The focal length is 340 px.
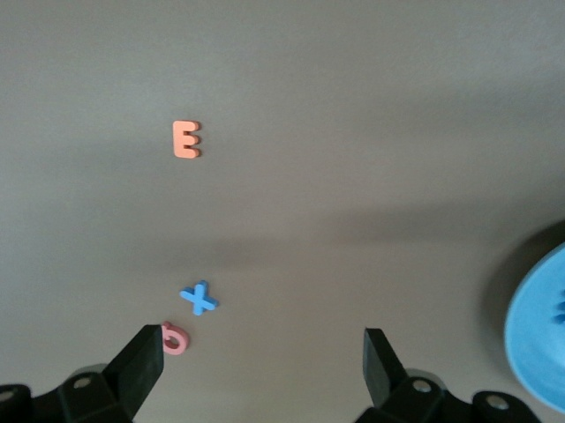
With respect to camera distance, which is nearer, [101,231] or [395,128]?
[395,128]

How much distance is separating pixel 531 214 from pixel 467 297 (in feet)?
0.294

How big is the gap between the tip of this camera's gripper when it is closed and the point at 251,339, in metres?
0.211

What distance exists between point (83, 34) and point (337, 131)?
23.0 centimetres

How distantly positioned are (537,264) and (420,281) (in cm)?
9.0

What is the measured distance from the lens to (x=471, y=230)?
29.1cm

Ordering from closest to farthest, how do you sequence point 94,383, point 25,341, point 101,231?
point 94,383 < point 101,231 < point 25,341

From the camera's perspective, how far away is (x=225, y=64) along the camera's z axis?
27.8 centimetres

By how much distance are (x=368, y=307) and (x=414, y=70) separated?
213mm

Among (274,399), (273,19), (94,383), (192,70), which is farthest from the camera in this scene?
(274,399)

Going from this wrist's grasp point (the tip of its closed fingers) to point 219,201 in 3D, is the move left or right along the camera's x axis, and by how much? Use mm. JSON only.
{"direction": "left", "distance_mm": 51}

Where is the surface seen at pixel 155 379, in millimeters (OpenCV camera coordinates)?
(-55, 70, 145)

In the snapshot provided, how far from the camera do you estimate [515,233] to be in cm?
28.7

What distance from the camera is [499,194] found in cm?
27.9

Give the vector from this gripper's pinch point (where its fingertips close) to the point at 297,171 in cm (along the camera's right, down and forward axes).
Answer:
(2.1, -10.0, 13.3)

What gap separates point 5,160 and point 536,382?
1.791 ft

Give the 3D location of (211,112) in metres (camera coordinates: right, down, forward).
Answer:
(-0.063, -0.088, 0.292)

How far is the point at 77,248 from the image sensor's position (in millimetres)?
358

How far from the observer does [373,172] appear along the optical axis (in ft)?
0.945

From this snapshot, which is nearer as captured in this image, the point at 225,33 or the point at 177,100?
the point at 225,33

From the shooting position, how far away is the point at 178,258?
0.343 m

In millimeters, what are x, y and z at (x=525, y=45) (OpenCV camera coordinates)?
(173, -122, 244)

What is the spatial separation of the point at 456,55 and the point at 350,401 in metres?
0.347

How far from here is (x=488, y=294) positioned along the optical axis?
30.8cm

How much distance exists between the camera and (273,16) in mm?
262

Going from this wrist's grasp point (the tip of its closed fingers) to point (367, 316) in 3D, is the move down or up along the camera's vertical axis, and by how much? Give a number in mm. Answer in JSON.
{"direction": "down", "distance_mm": 37}
